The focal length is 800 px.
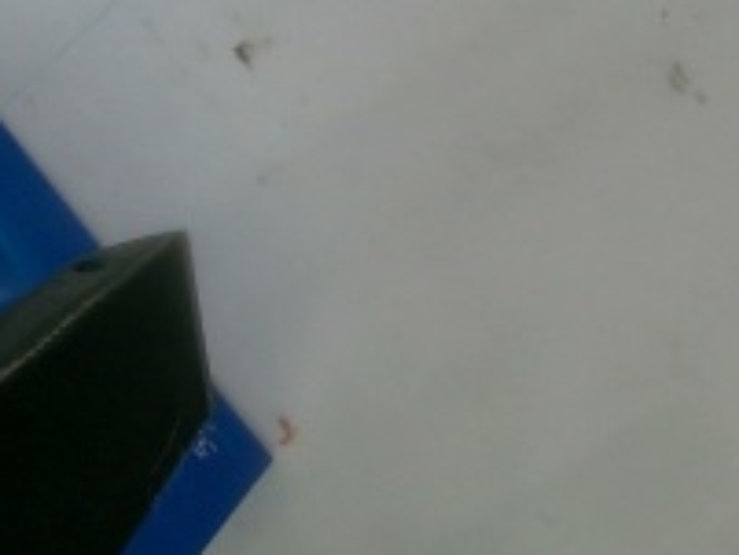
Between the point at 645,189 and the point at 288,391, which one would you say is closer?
the point at 645,189

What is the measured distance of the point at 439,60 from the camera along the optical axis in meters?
0.26

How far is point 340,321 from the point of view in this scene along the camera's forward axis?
0.957 feet

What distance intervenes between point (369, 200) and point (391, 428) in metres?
0.08

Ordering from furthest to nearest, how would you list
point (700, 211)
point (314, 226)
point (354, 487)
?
point (354, 487), point (314, 226), point (700, 211)

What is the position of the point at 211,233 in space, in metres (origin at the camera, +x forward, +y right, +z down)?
(0.294, -0.054, -0.016)

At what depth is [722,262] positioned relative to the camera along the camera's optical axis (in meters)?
0.26

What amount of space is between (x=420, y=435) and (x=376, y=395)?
22 mm

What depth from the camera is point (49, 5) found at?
0.29 m

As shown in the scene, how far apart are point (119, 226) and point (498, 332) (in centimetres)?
13.9

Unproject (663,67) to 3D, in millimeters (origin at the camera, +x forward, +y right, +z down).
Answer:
(245, 95, -68)

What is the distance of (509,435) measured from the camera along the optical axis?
289 millimetres

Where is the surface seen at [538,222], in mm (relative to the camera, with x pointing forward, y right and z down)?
(267, 58, -19)

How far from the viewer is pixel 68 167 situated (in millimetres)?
300

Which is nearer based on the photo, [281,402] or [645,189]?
[645,189]

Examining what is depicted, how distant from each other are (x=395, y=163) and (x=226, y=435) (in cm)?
11.3

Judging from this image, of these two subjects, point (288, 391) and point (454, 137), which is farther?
point (288, 391)

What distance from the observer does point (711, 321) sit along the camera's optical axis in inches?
10.33

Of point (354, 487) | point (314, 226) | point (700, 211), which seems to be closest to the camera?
point (700, 211)

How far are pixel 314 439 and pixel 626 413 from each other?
115 millimetres

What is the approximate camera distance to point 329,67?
0.27 metres

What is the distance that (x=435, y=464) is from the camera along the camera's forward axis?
0.30 m
